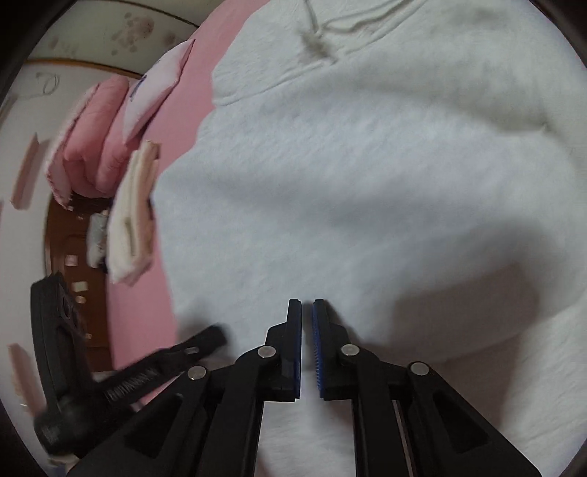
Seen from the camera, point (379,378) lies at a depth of 2.4 inches.
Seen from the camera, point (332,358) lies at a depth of 3.1 inches.
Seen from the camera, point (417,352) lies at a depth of 3.6 inches.
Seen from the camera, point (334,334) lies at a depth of 3.8 inches.
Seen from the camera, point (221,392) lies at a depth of 2.5 inches.
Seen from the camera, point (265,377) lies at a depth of 2.8 inches.
